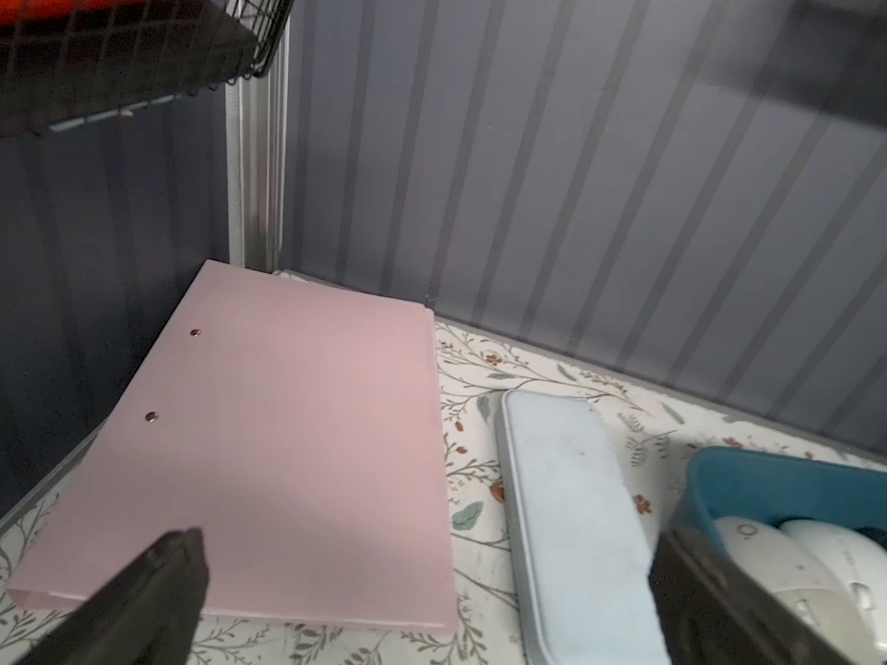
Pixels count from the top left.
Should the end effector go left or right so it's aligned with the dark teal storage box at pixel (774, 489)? right
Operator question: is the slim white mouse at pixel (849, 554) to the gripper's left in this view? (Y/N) N
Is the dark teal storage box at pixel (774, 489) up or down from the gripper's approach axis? down
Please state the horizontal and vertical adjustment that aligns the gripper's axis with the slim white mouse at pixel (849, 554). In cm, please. 29.1 cm to the right / 21.2 cm down
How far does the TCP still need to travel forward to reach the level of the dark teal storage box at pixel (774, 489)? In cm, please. 19.8 cm
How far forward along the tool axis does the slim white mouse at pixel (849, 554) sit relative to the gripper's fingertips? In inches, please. 5.9 in
